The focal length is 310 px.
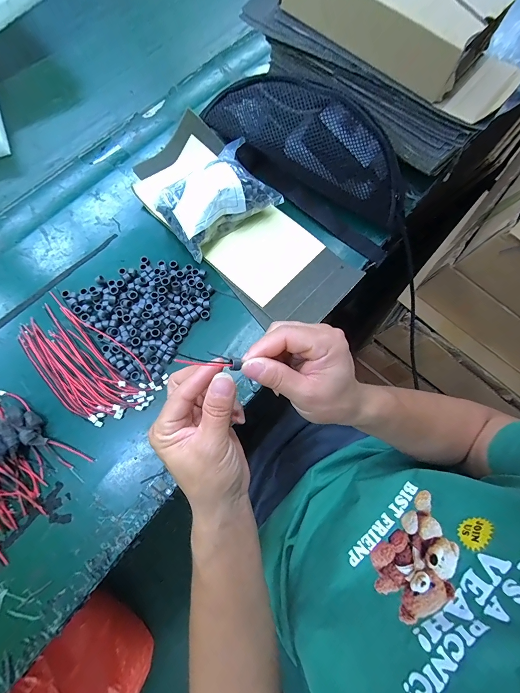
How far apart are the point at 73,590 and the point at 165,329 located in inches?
10.25

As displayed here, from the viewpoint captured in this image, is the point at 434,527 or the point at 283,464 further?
the point at 283,464

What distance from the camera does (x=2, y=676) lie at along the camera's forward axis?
0.264 meters

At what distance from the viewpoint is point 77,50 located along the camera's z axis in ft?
1.596

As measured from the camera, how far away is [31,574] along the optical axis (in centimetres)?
28.8

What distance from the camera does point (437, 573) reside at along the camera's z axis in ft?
0.765

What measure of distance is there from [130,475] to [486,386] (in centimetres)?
59.6

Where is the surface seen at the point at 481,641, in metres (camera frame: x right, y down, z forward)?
(0.126, 0.167, 0.176)

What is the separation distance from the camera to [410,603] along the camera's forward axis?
231mm

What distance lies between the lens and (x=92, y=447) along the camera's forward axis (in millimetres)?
322

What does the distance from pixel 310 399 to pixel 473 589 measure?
0.160 metres

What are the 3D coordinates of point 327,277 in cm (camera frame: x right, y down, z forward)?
(8.5, -8.6, 38.7)

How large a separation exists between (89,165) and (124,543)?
1.528ft

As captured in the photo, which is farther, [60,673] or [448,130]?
[60,673]

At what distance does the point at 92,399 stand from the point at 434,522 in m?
0.345

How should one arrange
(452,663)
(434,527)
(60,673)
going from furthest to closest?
(60,673)
(434,527)
(452,663)

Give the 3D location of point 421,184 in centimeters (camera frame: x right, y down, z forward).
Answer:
(22.3, -22.5, 43.0)

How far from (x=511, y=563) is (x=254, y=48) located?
70.5cm

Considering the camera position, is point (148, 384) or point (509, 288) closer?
point (148, 384)

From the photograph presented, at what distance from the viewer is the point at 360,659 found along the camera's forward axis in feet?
0.705

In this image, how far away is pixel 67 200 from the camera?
40.7 centimetres

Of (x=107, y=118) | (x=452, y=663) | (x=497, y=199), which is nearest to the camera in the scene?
(x=452, y=663)

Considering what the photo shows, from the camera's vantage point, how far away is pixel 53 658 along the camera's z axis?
2.134 ft
